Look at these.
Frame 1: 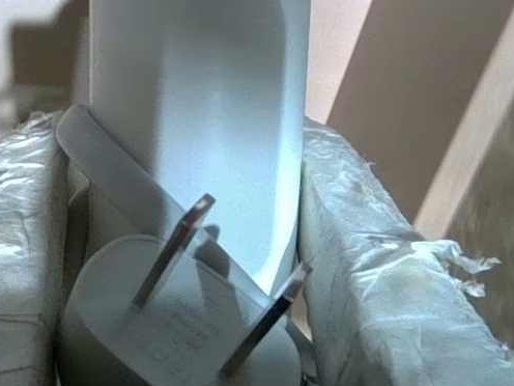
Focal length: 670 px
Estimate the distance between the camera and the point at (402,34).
Its depth is about 33.5 cm.
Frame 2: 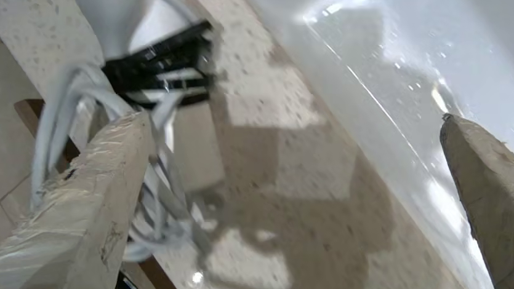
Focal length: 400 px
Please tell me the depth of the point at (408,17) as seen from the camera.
Estimated at 29.4 cm.
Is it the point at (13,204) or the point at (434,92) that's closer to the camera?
The point at (434,92) is in front.
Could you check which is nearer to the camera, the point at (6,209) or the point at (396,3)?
Should be the point at (396,3).
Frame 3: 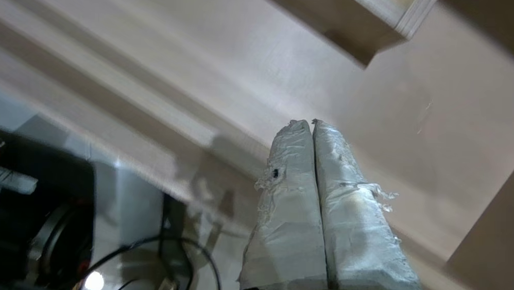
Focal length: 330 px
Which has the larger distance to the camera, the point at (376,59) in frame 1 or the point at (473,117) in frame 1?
The point at (376,59) in frame 1 sits farther back.
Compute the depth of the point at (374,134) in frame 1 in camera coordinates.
Close to 35.0 cm.
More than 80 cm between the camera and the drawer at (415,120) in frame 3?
no
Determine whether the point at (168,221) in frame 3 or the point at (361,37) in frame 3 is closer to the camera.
The point at (361,37) in frame 3 is closer.
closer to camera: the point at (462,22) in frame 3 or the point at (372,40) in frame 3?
I'd say the point at (372,40) in frame 3.
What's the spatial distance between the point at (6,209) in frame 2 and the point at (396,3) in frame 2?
roughly 148.5 cm
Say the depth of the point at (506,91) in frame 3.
That's 38.8 cm.
